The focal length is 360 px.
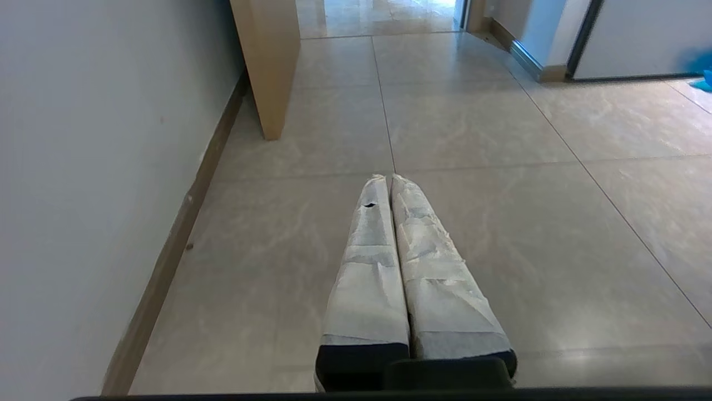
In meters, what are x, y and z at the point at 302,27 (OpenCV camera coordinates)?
(-0.331, -1.107, 2.232)

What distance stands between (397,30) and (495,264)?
170.4 cm

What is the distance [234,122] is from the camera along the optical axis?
1443 millimetres

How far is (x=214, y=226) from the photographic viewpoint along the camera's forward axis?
3.413 ft

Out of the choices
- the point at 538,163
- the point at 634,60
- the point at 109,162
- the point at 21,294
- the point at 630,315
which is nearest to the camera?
the point at 21,294

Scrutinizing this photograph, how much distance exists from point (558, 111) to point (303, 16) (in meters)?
1.73

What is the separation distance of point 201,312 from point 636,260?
107.6 cm

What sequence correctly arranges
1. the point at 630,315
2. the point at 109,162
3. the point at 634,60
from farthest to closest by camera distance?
the point at 634,60 → the point at 630,315 → the point at 109,162

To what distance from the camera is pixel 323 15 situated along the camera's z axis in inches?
93.57

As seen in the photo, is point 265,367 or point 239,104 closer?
point 265,367

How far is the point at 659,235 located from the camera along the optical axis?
956 mm

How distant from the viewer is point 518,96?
4.989 ft

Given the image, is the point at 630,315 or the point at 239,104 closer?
the point at 630,315

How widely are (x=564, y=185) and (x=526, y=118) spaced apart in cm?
39.5

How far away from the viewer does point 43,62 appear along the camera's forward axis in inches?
22.24

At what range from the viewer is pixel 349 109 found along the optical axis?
1.48m

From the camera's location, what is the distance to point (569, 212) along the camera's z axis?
40.46 inches

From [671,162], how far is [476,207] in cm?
70.8

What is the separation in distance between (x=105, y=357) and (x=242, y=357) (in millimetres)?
246

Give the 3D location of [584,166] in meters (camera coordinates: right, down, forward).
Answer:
(0.752, -0.130, 1.174)

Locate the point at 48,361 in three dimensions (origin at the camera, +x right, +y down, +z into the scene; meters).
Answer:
(-0.463, 0.234, 0.542)

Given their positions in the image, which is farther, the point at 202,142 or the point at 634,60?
the point at 634,60

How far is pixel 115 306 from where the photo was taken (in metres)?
0.70
